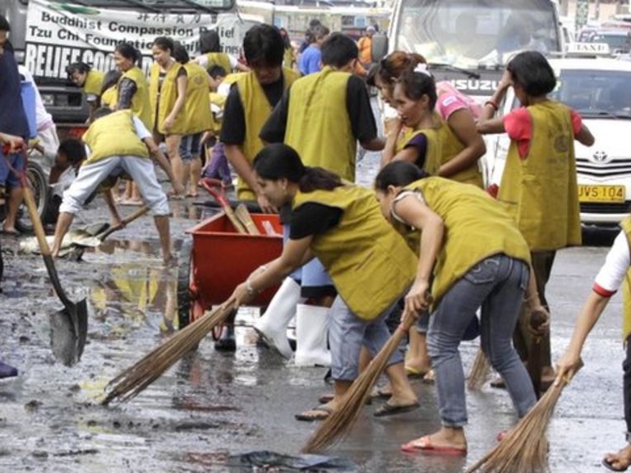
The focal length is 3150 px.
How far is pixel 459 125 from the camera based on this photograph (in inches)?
621

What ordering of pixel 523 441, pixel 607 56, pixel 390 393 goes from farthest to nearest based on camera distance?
pixel 607 56
pixel 390 393
pixel 523 441

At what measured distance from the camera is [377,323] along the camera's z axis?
1467cm

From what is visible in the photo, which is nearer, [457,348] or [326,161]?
[457,348]

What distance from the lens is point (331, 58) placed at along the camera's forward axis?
56.2ft

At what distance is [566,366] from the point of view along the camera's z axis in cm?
1223

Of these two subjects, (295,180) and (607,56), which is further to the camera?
(607,56)

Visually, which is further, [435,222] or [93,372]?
[93,372]

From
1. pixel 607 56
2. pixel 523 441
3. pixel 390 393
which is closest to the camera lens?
pixel 523 441

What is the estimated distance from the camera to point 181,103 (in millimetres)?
33477

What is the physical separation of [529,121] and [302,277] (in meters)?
1.37

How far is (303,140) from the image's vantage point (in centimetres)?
1673

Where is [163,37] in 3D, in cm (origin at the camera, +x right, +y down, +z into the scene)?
(-162, -214, 3373)

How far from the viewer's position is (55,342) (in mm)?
15973

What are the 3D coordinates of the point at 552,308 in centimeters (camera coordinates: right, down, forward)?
(162, 49, 2151)

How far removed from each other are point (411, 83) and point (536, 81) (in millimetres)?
632

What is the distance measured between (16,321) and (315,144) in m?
2.87

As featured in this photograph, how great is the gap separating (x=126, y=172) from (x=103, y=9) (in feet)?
37.0

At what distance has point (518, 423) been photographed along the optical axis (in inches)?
489

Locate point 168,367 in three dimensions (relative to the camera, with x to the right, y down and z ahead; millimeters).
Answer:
(-675, 599, 14393)

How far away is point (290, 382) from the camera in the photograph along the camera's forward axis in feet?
53.1

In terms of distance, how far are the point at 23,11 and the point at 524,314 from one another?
1997cm

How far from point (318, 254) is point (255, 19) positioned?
5156 cm
